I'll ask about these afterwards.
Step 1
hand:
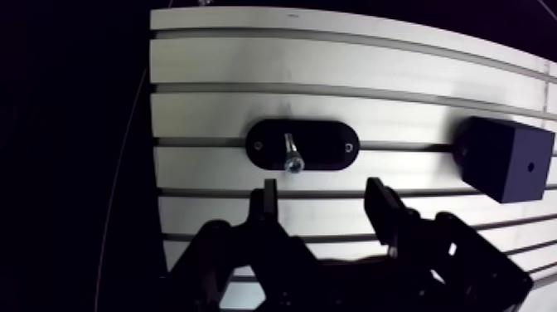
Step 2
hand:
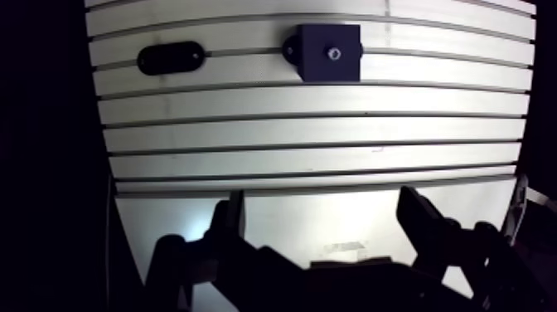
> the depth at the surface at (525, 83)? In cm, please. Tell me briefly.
45cm or so.
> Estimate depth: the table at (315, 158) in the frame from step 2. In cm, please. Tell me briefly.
About 51cm from the camera.
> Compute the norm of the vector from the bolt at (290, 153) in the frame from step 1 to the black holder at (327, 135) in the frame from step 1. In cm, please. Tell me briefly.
It's about 6cm.
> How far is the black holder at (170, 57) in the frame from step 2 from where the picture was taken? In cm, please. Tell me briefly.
43cm from the camera.
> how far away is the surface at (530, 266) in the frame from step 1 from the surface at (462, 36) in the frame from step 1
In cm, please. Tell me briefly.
Roughly 39cm in a straight line.
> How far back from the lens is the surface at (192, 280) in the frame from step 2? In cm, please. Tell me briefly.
Its depth is about 12cm.
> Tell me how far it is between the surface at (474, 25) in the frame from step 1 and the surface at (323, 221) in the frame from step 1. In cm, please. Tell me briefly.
Just about 27cm.
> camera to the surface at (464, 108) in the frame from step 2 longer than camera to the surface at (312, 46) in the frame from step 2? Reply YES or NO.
YES
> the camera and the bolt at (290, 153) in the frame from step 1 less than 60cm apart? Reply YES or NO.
YES
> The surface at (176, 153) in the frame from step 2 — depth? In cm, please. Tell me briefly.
51cm, roughly.
